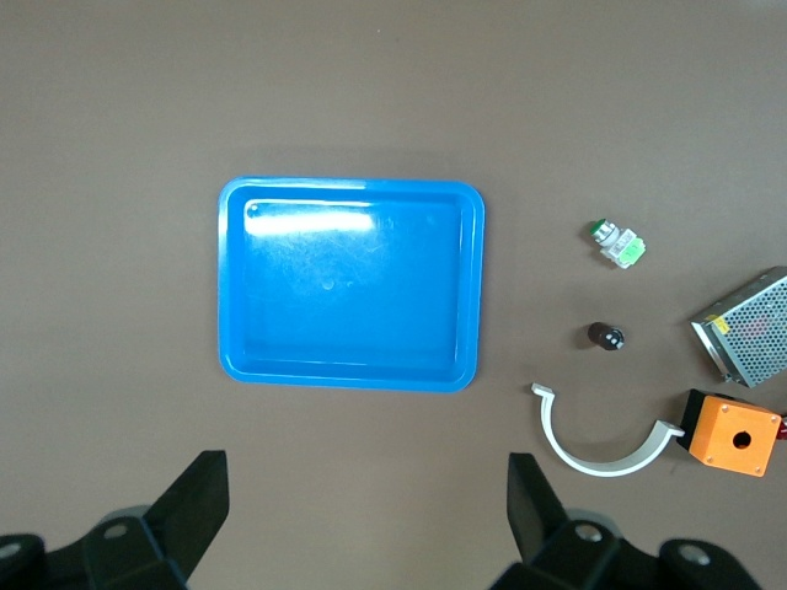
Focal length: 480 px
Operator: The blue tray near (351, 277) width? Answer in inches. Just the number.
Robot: 13.0
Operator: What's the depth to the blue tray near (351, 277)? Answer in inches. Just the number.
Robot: 24.5
